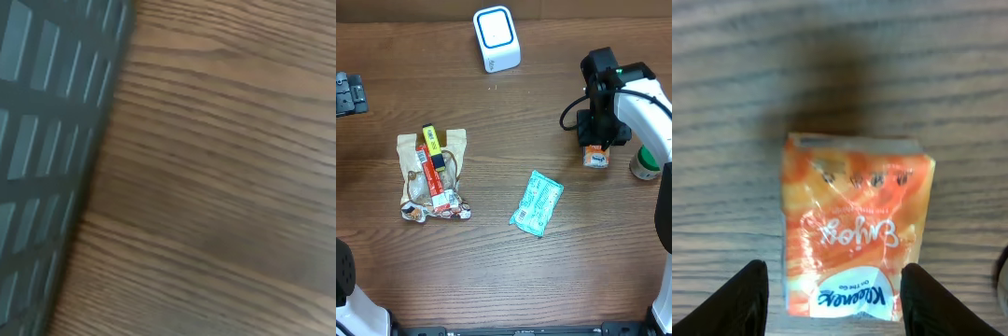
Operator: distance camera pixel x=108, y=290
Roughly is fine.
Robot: 31 centimetres
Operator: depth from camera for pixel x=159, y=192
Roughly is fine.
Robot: 30 centimetres
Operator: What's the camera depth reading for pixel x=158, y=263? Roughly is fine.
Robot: 30 centimetres
